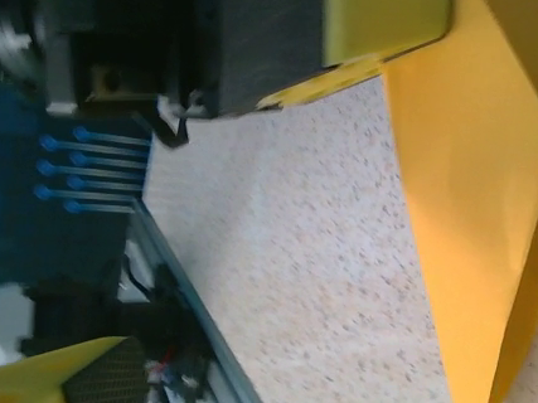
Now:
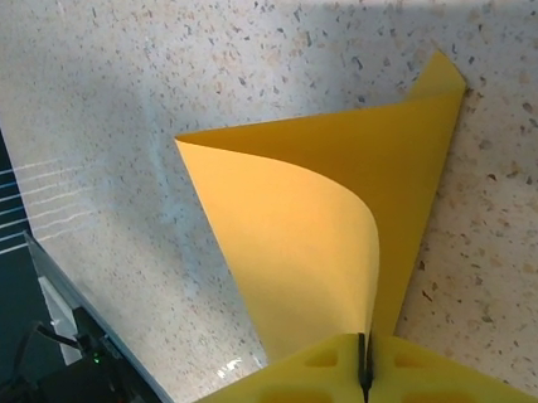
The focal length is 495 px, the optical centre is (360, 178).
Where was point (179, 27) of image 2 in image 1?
out of view
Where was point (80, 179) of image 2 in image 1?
[225, 133]
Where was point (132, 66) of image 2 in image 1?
hidden
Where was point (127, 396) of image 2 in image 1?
[180, 347]
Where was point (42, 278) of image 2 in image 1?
[132, 243]
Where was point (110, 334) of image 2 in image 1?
[184, 288]
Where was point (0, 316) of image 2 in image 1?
[84, 265]
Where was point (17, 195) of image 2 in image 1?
[142, 165]
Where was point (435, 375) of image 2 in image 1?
on the gripper
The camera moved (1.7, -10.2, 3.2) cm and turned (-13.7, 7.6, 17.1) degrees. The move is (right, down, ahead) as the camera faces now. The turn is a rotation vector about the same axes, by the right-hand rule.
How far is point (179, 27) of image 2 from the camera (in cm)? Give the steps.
In image 1: out of view, so can't triangulate
Estimated depth ≈ 21.1 cm
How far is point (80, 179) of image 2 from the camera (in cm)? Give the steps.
In image 1: (225, 133)
Lens distortion: small
With the camera's turn undone = (225, 133) rotated by (13.7, -7.6, -17.1) degrees = (118, 62)
Parallax in y = 62 - 179 = -117 px
Pixels from centre = 62 - 178 = -116 px
Depth = (focal length × move down - pixels from centre × move ahead) / parallax = (495 × (-10.2) - (-116) × 3.2) / (-117) = (-5049 - (-371.2)) / (-117) = -4677.8 / (-117) = 40.0 cm
